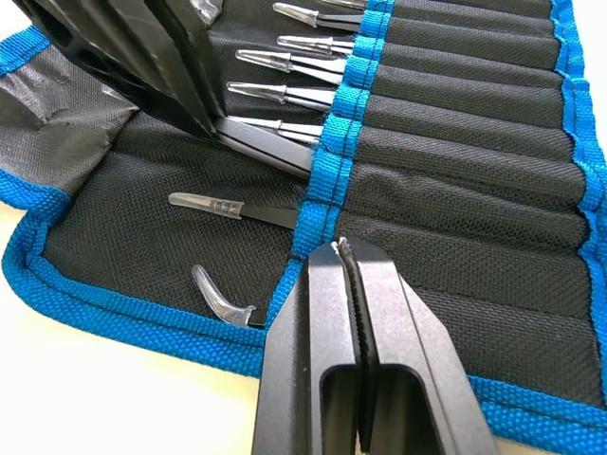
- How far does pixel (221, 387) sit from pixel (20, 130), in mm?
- 119 mm
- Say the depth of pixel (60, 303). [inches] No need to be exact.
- 4 in
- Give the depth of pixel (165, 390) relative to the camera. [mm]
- 94 mm
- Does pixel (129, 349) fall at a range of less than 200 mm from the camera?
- yes
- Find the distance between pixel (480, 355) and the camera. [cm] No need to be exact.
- 9 cm
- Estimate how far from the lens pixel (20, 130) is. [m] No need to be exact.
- 0.13 m
